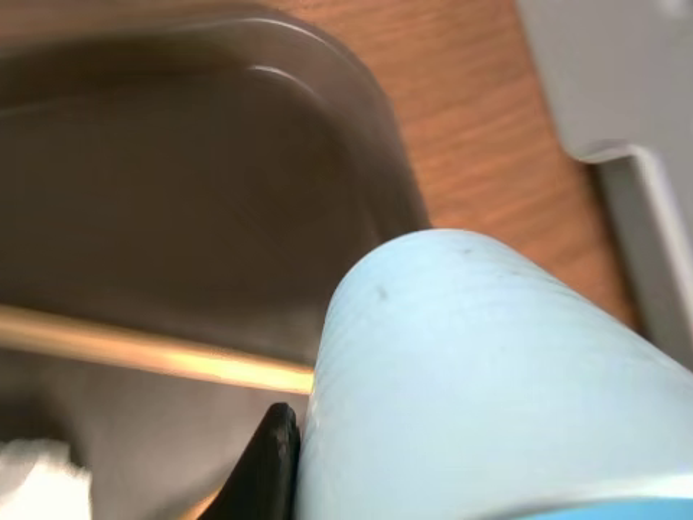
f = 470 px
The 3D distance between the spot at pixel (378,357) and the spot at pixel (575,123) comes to 200 mm.
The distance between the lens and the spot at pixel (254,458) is 68 mm.
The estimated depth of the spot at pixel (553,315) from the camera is 69 mm.
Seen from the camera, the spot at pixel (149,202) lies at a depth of 156 mm.
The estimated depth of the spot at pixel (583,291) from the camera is 230 mm.
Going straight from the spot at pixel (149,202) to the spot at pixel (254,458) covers 114 mm.
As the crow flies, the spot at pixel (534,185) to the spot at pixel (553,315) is 172 mm.
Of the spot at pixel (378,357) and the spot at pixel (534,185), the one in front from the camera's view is the spot at pixel (378,357).
